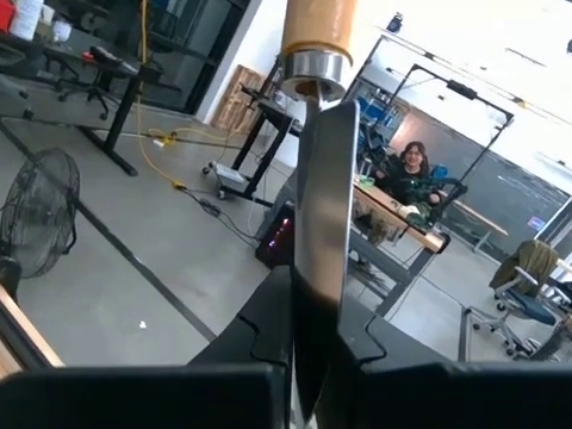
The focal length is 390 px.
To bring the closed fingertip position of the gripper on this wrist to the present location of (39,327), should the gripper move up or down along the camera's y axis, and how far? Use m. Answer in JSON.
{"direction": "down", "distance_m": 0.436}

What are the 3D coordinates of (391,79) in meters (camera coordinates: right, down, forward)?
(1.298, -1.678, 4.869)

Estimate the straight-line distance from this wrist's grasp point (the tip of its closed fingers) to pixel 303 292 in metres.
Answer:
0.026

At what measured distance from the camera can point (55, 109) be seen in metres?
3.358

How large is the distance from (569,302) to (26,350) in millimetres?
4132

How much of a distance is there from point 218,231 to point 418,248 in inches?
63.65

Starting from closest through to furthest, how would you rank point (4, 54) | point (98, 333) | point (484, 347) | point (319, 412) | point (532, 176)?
point (319, 412) → point (98, 333) → point (4, 54) → point (484, 347) → point (532, 176)

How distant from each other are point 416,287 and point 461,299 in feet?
2.778

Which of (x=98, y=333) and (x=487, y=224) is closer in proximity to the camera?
(x=98, y=333)

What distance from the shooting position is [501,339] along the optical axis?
173.33 inches

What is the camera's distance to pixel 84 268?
1.912 metres

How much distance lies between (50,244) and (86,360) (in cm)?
54.7

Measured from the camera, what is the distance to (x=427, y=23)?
15.785ft

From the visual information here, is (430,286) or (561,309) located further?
(430,286)

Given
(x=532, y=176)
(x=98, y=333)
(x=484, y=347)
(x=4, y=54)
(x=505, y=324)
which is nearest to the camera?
(x=98, y=333)

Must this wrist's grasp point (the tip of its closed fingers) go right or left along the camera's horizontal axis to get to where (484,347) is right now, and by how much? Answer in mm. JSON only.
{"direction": "right", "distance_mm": 1951}

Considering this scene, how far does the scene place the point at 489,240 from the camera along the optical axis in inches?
195.60

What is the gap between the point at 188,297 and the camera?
2197 millimetres

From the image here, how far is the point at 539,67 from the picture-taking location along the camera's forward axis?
448.8 centimetres

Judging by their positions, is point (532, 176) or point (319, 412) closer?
point (319, 412)

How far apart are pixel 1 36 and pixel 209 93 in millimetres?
3786

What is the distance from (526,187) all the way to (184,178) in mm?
3951

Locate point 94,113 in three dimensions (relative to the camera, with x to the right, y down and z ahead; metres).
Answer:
(-1.941, -1.020, 3.781)

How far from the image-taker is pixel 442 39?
477.0 centimetres

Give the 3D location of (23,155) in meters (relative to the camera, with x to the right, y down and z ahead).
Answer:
(-1.777, -0.398, 2.482)

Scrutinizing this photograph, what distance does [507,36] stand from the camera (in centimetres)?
454.3

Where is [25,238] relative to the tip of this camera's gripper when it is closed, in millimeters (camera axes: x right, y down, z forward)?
(-1060, 81, 1381)
